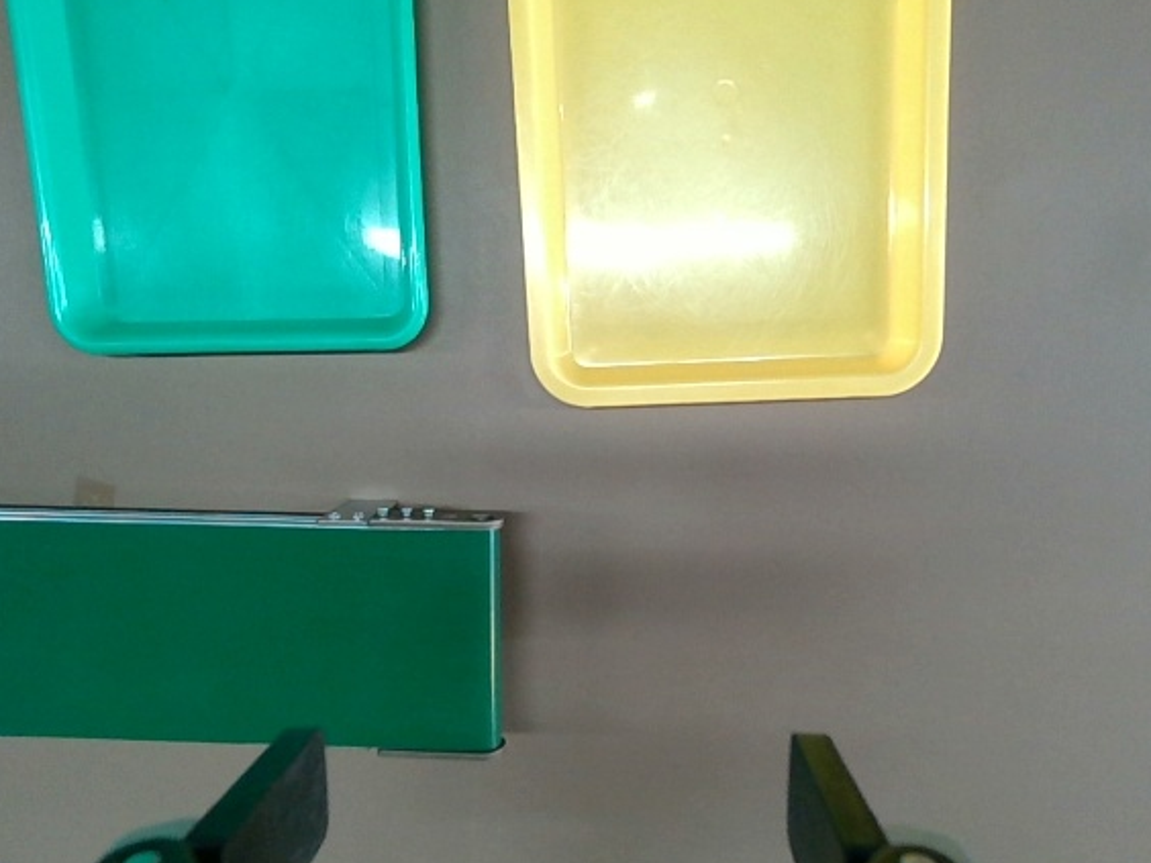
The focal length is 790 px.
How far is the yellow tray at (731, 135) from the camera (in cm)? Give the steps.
Physical size ≈ 26.4 cm
Edges: (521, 189), (943, 189)
Apparent size = 943 − 521 = 422 px
Distance = focal length × physical size / apparent size = 790 × 26.4 / 422 = 49.4 cm
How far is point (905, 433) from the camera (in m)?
0.54
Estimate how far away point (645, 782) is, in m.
0.59
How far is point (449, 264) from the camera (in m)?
0.53
